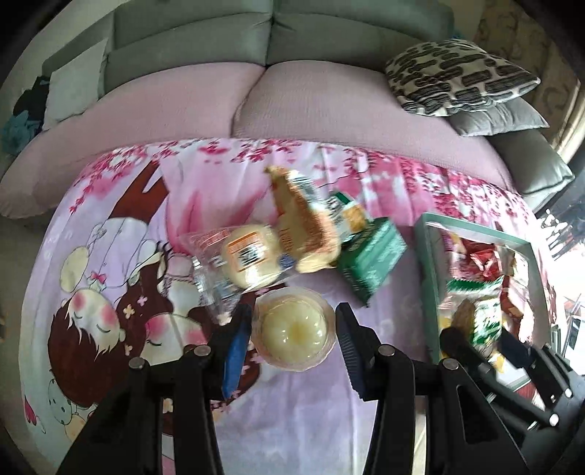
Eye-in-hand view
How far into the scene is the pink cloth at pixel x=311, y=420, counting from the camera? (Unit: m) Tell me briefly.
Maybe 0.154 m.

Give a pixel on the jelly cup, and its distance along the optical axis in m.
x=294, y=331, 0.093 m

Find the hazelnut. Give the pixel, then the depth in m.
The camera can't see the hazelnut from here.

